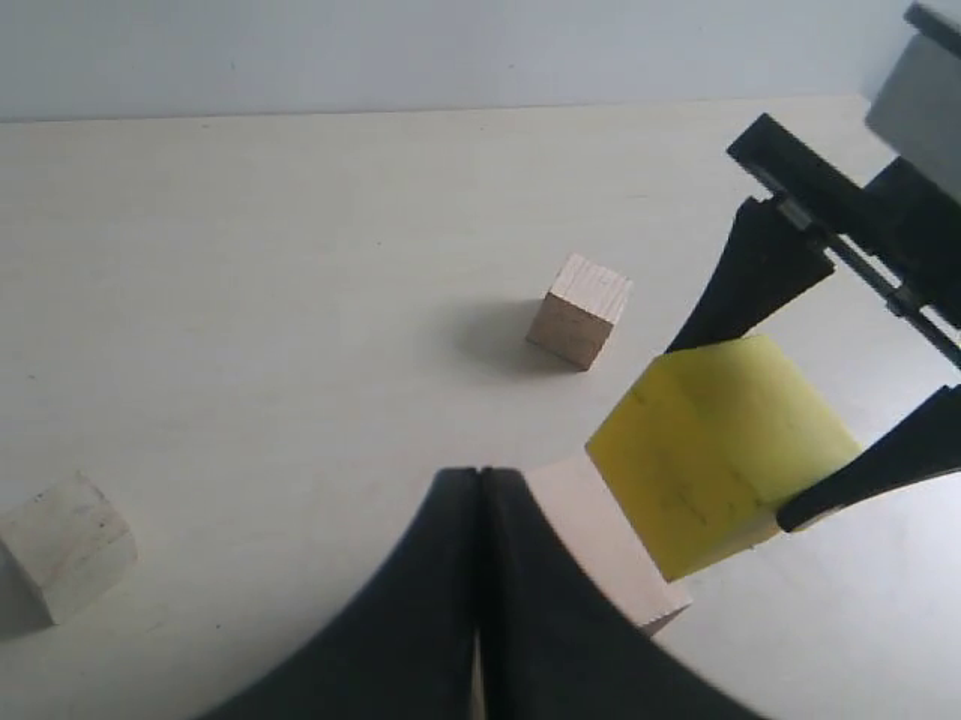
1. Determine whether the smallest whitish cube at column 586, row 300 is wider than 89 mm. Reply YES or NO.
NO
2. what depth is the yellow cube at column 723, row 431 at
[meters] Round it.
Estimated at 0.24 m.
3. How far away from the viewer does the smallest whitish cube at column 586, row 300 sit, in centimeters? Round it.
The depth is 48 cm.
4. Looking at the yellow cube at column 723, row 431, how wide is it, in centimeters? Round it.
It's about 8 cm across.
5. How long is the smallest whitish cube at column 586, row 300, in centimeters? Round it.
Looks like 7 cm.
